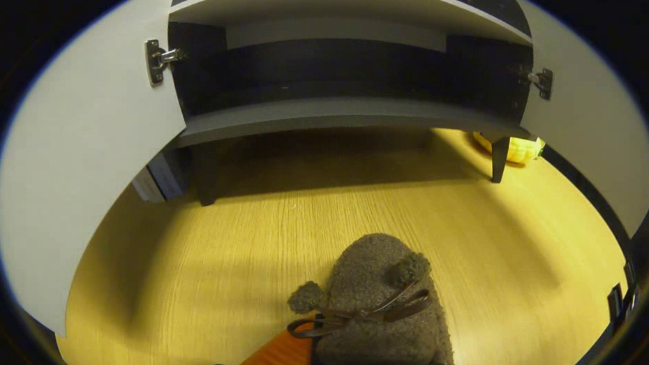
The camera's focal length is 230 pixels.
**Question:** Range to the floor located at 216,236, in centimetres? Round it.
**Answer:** 25 centimetres

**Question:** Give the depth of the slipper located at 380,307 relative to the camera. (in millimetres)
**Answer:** 106 millimetres

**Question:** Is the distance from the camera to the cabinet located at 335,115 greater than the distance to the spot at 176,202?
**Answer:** no

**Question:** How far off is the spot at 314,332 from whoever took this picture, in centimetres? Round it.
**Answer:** 10 centimetres

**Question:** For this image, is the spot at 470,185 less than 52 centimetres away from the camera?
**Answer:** yes

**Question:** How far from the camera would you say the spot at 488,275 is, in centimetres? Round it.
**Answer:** 18 centimetres

